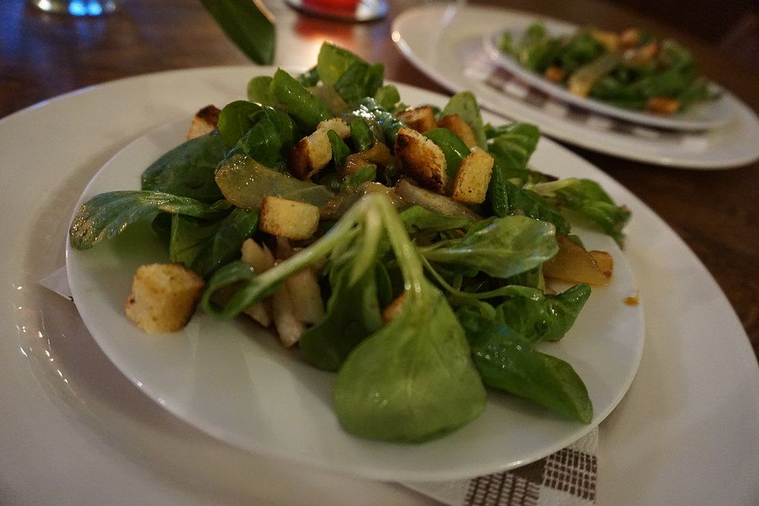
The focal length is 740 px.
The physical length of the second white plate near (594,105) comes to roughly 183 mm.
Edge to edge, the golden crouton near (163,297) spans 23 mm.
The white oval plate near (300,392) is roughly 166 mm across.
